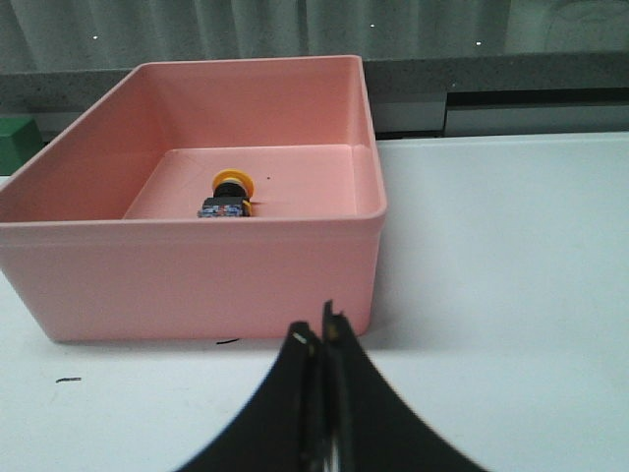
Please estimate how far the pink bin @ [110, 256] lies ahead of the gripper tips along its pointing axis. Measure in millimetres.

About 154 millimeters along the axis.

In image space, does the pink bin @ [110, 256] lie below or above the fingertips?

In the image, the pink bin @ [110, 256] is above the fingertips.

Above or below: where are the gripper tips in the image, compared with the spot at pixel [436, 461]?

The gripper tips appear above the spot at pixel [436, 461] in the image.

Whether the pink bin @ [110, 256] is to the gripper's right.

No

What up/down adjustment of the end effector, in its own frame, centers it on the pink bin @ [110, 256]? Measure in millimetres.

You'd move 43 millimeters down.

